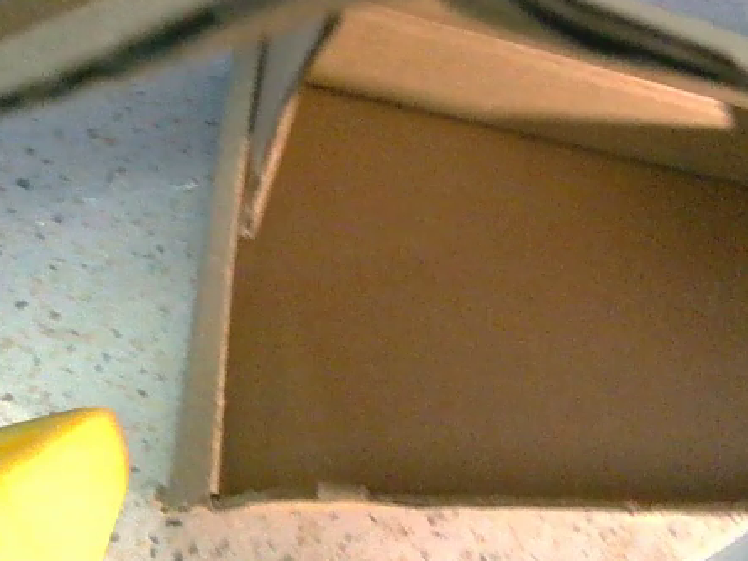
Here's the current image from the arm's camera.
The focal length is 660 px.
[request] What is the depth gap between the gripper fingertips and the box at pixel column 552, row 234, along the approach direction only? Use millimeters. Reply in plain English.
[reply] In the gripper's forward direction, the gap from the tips to the box at pixel column 552, row 234 measures 174 mm.
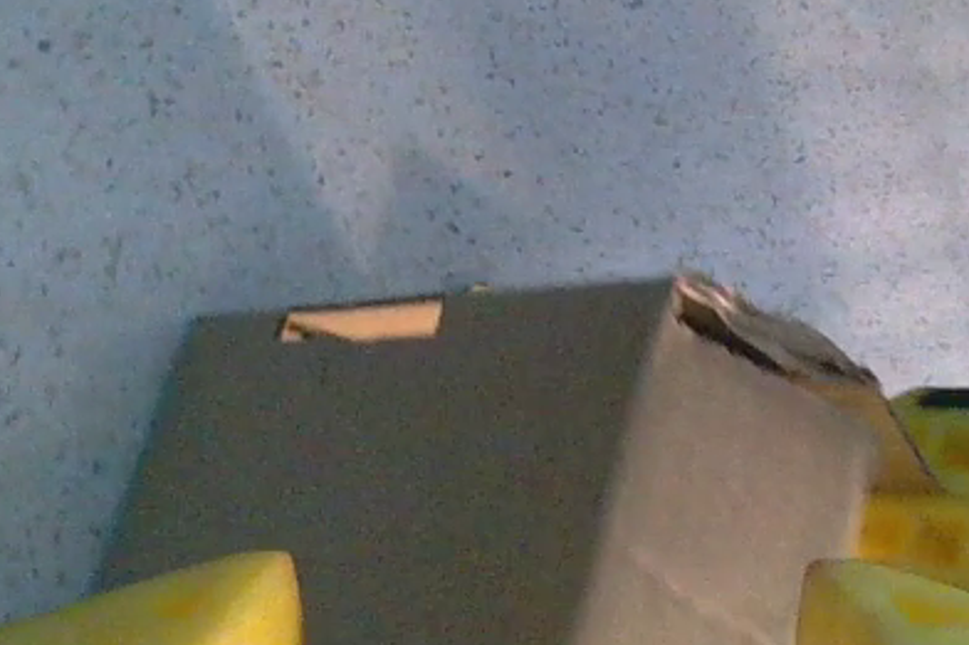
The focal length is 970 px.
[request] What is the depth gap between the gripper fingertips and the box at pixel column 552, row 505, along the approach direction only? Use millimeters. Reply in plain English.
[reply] In the gripper's forward direction, the gap from the tips to the box at pixel column 552, row 505 measures 30 mm.
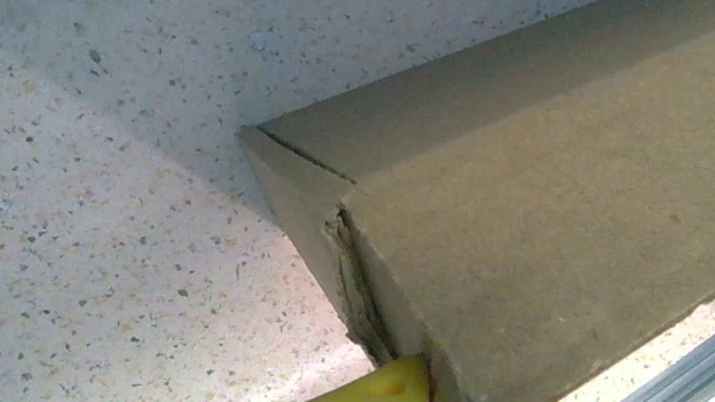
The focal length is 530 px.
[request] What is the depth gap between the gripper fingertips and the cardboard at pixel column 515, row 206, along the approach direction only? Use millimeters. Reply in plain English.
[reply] In the gripper's forward direction, the gap from the tips to the cardboard at pixel column 515, row 206 measures 22 mm.
